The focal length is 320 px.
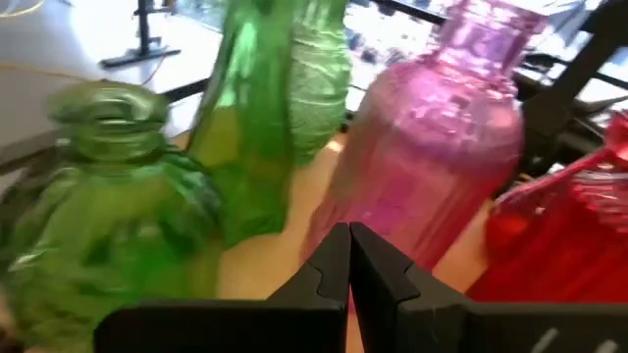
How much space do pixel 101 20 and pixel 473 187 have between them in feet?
12.66

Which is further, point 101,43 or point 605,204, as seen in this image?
point 101,43

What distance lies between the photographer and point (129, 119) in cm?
8.4

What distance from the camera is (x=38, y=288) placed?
7.6cm

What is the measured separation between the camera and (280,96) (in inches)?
5.29

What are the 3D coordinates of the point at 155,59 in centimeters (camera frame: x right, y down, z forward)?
(-135.4, -101.1, 264.8)

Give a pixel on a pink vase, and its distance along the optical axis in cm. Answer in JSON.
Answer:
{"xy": [432, 147], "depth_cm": 9.9}

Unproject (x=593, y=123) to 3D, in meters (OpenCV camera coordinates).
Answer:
(0.688, -0.141, 0.781)

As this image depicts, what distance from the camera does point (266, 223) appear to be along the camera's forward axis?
0.16m

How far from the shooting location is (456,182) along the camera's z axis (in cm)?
10.4

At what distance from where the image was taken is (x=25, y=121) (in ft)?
5.35

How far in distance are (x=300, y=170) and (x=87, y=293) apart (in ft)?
0.49

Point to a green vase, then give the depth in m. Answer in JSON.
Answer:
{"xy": [109, 216], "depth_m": 0.081}

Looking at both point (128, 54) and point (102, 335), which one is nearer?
point (102, 335)

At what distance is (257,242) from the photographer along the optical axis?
15.8cm

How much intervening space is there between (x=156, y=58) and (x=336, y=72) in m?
3.00

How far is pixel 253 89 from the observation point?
0.13 meters

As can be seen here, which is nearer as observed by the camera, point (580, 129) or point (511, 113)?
point (511, 113)

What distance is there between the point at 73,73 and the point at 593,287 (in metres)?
2.77
